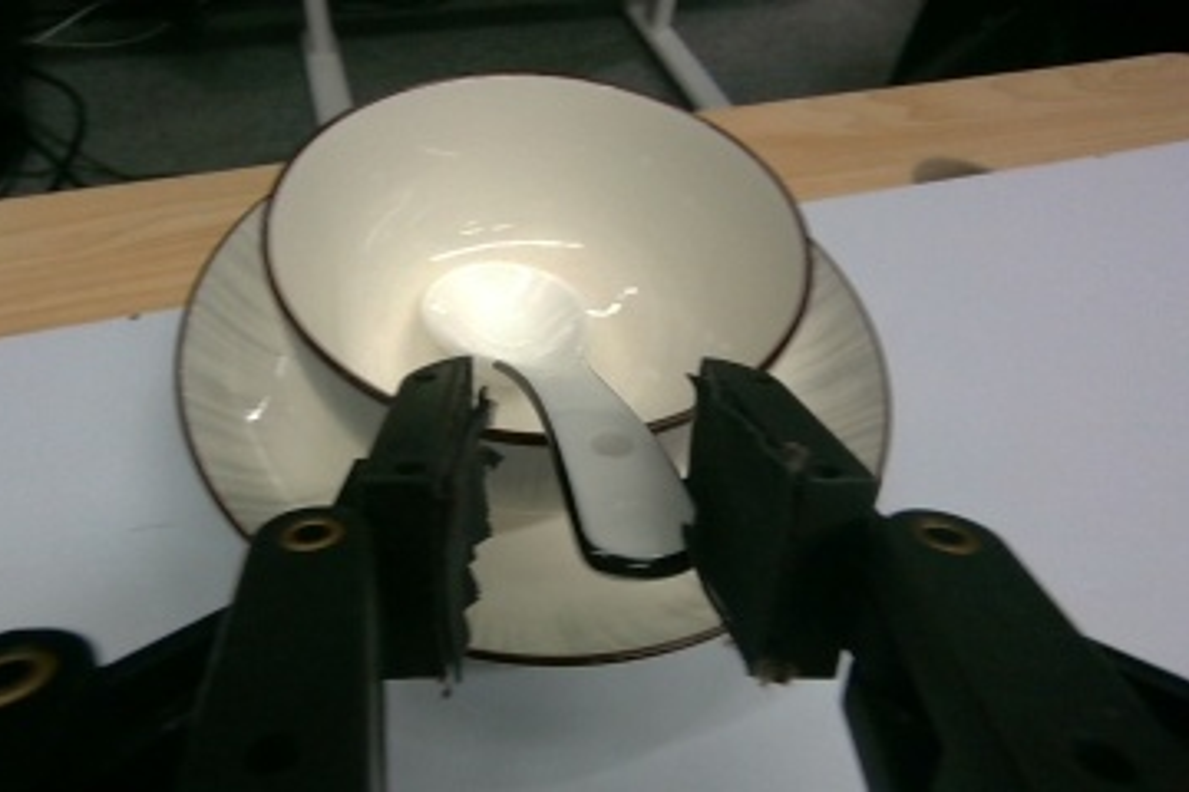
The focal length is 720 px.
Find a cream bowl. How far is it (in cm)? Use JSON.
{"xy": [549, 173], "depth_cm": 19.1}
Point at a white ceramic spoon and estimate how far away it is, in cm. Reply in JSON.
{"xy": [500, 311], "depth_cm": 18.8}
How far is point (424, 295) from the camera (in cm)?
18.8
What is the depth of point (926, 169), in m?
0.33
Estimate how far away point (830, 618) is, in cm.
7.7
